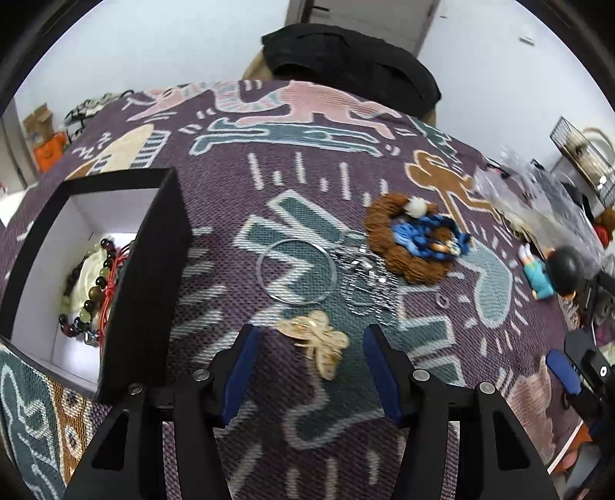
1. Need depth of the point at <303, 173> from the camera.
Approx. 21.2cm
2. Where along the depth axis is the point at <448, 140>, counting from the camera?
Approx. 36.2cm
3. Looking at this photo, is the point at <215, 169> or the point at <491, 345> farther from where the picture was taken?
The point at <215, 169>
4. what depth is the point at <469, 174> at
Approx. 31.9cm
5. dist the point at <107, 236> to the point at <491, 345>?
Approx. 32.5cm
6. Estimate the camera's range to the point at <384, 280>.
Approx. 15.7cm
7. What is the true 3D distance from the point at <215, 169> to the point at <303, 173>?
Approx. 8.4cm
8. What's the range from the camera to the point at <107, 236>?
Approx. 13.0cm
